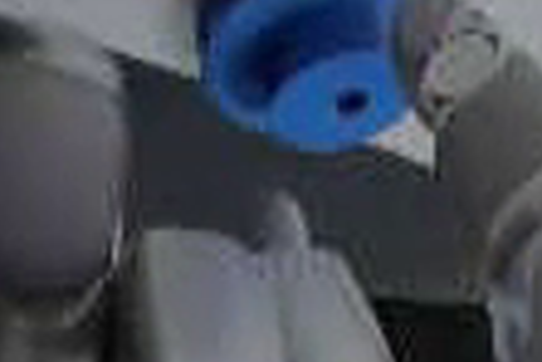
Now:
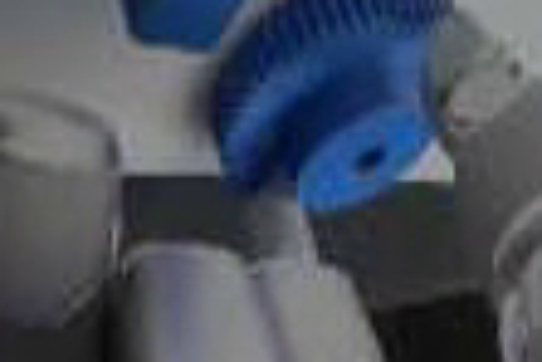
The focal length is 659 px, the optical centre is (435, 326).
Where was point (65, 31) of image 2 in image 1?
out of view
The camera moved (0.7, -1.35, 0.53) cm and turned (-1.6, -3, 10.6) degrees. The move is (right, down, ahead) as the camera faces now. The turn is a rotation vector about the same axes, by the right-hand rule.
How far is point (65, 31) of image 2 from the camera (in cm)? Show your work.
Match in image 1: out of view, so can't triangulate
Estimated depth ≈ 9.7 cm
